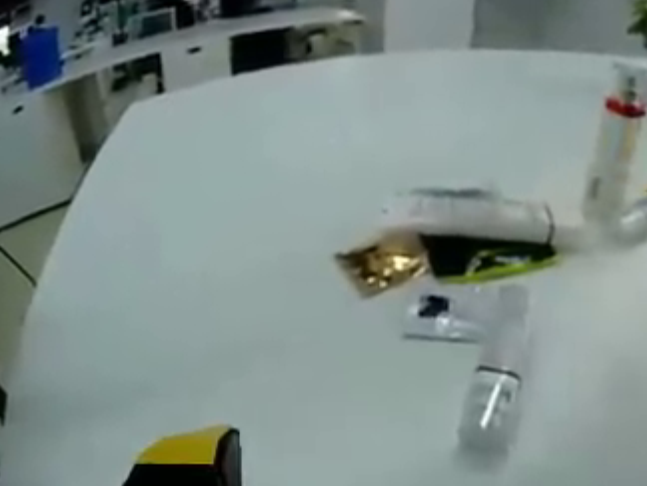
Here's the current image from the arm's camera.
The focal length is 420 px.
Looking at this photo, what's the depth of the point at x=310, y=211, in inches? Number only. 17.6
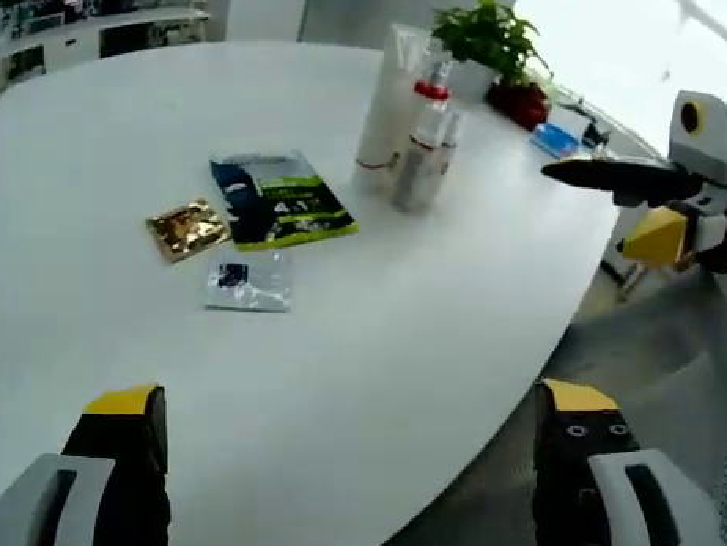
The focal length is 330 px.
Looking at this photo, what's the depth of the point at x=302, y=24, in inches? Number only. 110.0
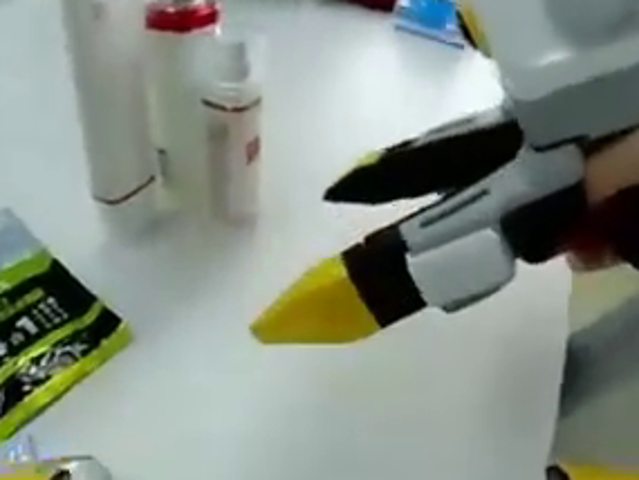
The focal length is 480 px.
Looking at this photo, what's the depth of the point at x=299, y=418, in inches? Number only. 7.9
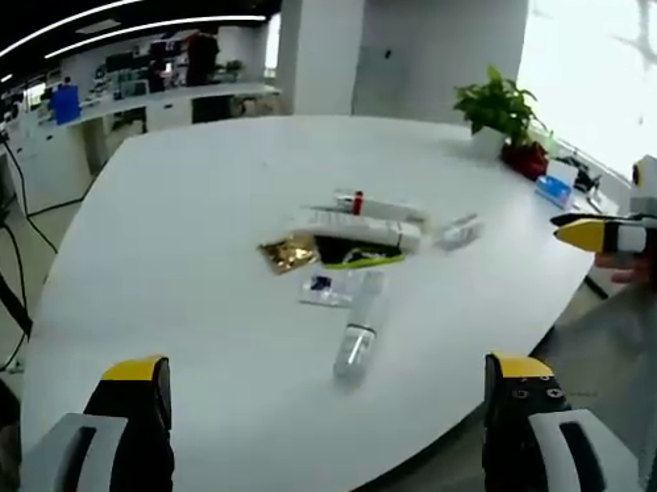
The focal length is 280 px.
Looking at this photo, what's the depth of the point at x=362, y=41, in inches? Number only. 115.2
